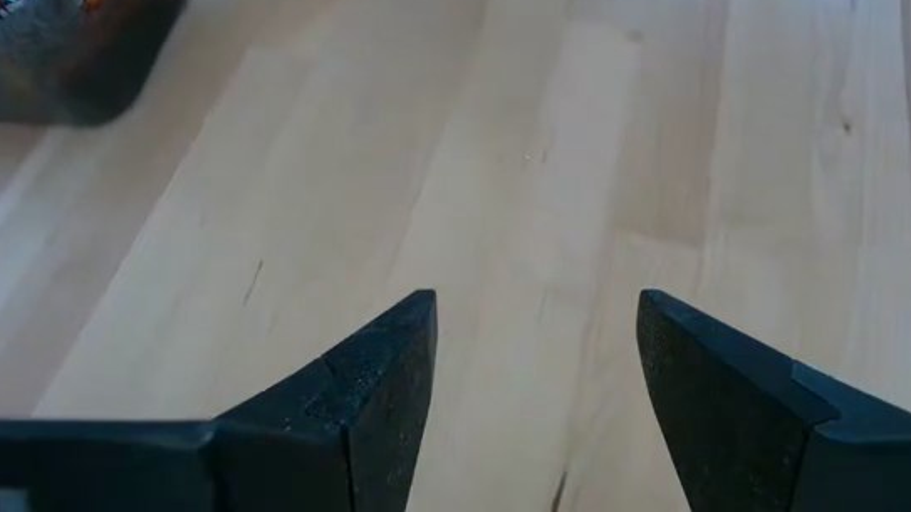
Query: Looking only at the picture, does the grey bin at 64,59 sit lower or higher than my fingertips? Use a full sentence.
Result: In the picture, the grey bin at 64,59 appears higher than the fingertips.
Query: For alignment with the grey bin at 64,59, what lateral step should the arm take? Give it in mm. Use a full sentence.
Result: For the fingers to line up with the grey bin at 64,59, the hand should shift 235 mm left.
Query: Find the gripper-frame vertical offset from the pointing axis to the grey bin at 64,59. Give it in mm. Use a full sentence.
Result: For the arm to point straight at the grey bin at 64,59, its up/down shift in the end effector's frame is 36 mm up.
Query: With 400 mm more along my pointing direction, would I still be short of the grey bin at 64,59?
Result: no
